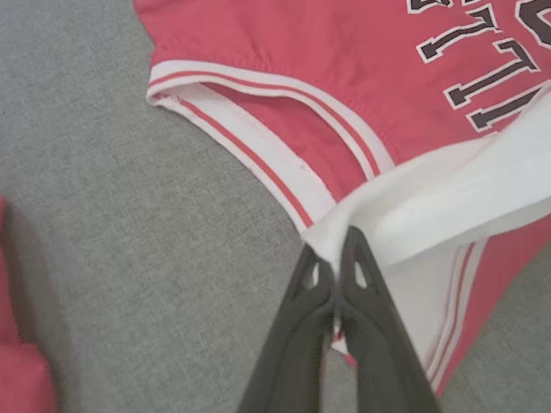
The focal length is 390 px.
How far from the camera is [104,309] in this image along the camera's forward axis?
0.173 m

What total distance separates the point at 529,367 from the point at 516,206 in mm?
109

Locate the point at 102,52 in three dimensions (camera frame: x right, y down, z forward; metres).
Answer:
(-0.091, -0.082, 0.220)

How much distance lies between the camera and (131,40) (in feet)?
0.727

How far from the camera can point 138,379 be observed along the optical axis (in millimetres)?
165

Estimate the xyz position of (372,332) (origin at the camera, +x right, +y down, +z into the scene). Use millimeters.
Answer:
(18, 23, 70)

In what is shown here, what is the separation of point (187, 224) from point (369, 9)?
157mm

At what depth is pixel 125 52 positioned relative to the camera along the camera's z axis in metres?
0.219

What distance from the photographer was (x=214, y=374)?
0.539 ft

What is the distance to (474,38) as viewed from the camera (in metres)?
0.209

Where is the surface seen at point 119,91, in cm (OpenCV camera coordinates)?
(-7.8, -5.8, 21.0)

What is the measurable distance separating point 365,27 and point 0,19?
0.205 m

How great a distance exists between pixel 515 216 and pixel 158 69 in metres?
0.176

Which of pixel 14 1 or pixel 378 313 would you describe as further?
pixel 14 1

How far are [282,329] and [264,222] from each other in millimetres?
112

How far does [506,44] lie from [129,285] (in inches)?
9.33

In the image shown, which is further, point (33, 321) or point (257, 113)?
point (257, 113)

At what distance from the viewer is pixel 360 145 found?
0.612 ft

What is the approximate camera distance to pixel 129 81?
212mm

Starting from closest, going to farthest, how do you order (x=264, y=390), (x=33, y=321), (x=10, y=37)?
(x=264, y=390)
(x=33, y=321)
(x=10, y=37)

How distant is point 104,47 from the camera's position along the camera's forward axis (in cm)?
22.1

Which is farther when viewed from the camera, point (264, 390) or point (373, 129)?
point (373, 129)

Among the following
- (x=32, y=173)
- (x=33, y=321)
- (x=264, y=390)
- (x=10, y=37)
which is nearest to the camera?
(x=264, y=390)
